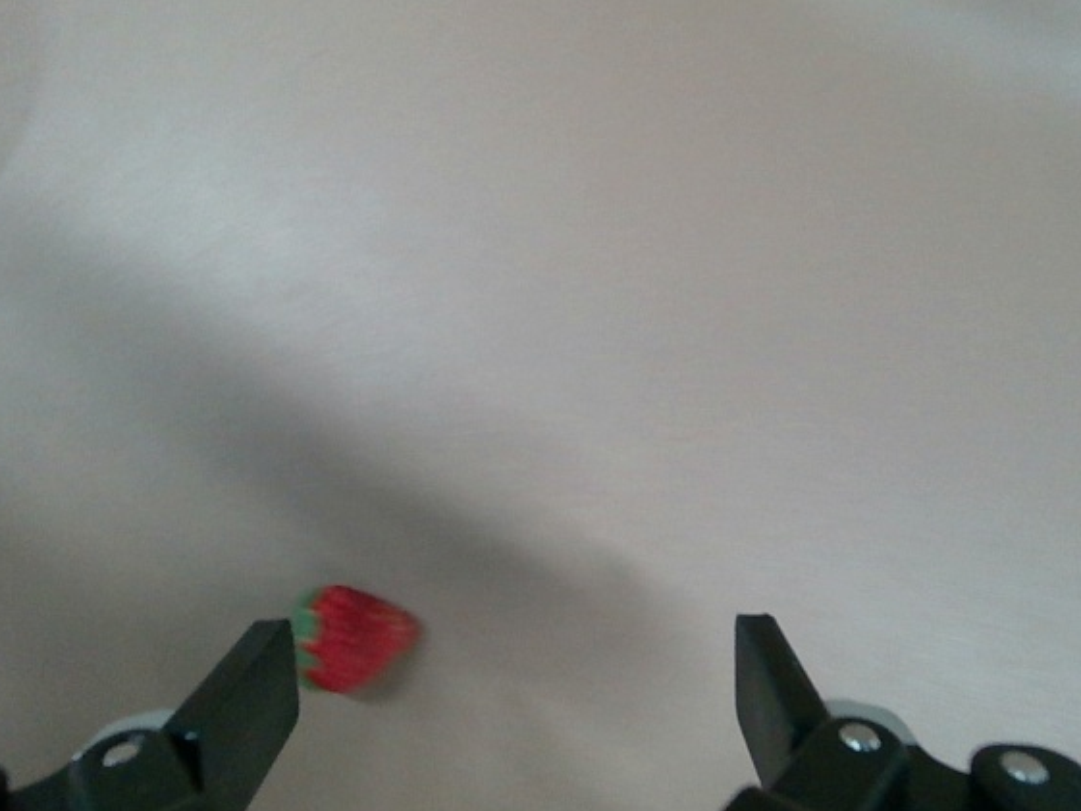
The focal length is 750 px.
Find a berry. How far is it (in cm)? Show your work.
Location: (353, 638)
Edges: (292, 620), (396, 662)
Size in the image = √((396 − 292)² + (662 − 620)²) = 112 px
Actual size ≈ 3.6 cm
Distance from the camera = focal length × actual size / size in the image = 750 × 3.6 / 112 = 24.1 cm
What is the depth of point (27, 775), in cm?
23.9
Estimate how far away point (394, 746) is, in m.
0.233
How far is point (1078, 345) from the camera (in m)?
0.246
